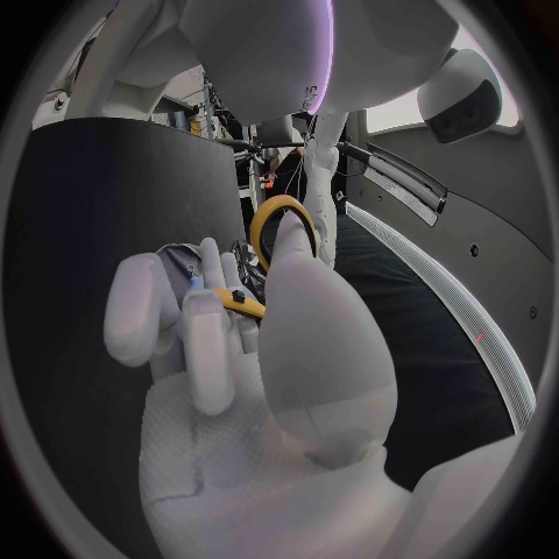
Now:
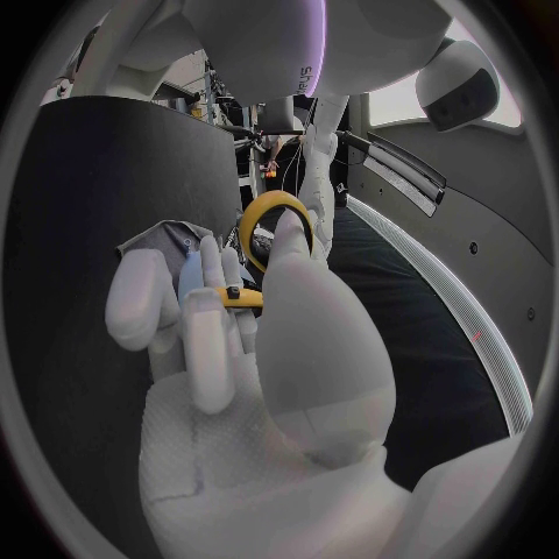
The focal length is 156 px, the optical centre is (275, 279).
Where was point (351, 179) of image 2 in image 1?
[349, 187]
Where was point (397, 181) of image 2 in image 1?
[398, 191]
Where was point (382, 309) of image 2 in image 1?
[385, 317]
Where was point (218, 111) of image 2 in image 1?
[217, 123]
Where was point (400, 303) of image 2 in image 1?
[402, 310]
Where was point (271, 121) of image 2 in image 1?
[270, 133]
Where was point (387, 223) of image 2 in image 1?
[386, 229]
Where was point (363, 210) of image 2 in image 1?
[363, 217]
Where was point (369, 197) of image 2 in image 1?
[369, 204]
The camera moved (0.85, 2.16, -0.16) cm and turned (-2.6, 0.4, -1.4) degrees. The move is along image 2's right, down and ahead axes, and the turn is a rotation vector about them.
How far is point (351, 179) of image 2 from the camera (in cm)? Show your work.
Same point in image 1: (349, 187)
Lens distortion: too large to triangulate
Depth ≈ 247.6 cm
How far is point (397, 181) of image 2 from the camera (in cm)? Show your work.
Same point in image 1: (398, 191)
Lens distortion: too large to triangulate
Depth ≈ 46.5 cm
